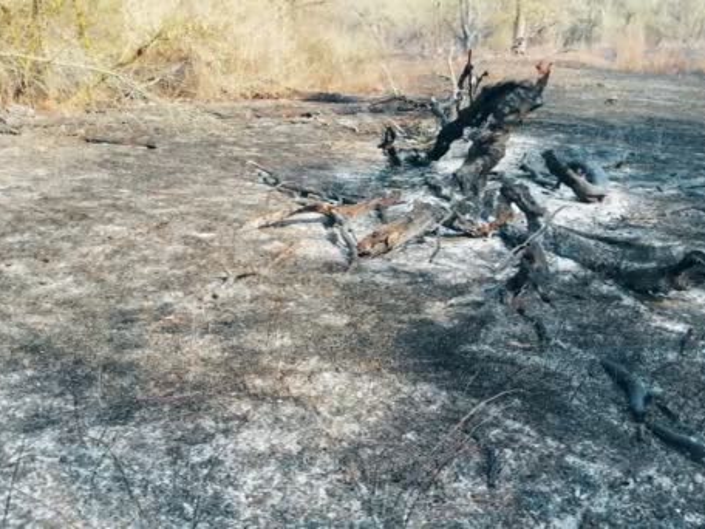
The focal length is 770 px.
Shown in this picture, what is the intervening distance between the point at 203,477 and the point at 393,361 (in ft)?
4.28

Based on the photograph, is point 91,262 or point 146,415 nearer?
point 146,415

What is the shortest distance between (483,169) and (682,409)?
377 cm

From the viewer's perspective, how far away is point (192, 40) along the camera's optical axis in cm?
1368

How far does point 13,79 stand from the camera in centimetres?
1215

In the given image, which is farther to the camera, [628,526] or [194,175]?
[194,175]

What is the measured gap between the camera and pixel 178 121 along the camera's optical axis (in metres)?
11.4

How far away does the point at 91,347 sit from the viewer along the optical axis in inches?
161

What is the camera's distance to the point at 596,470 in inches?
120

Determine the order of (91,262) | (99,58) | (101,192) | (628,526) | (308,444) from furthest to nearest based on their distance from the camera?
1. (99,58)
2. (101,192)
3. (91,262)
4. (308,444)
5. (628,526)

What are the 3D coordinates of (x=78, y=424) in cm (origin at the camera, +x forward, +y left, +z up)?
(333, 117, -68)

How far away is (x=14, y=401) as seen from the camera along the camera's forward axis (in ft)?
11.6

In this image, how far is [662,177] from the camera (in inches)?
322

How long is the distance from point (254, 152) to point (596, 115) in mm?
6435

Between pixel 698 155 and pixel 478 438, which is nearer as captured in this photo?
pixel 478 438

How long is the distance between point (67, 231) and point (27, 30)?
7268 millimetres

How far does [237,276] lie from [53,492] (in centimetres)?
239

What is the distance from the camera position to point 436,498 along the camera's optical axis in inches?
114

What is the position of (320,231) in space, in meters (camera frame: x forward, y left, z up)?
(6.08, 0.25, 0.26)

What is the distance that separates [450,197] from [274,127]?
5.41 m

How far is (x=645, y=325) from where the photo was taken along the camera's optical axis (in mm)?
4407

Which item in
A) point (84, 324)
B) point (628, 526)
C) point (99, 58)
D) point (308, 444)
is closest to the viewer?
point (628, 526)

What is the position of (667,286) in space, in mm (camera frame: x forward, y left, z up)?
(4718, -1954, -139)
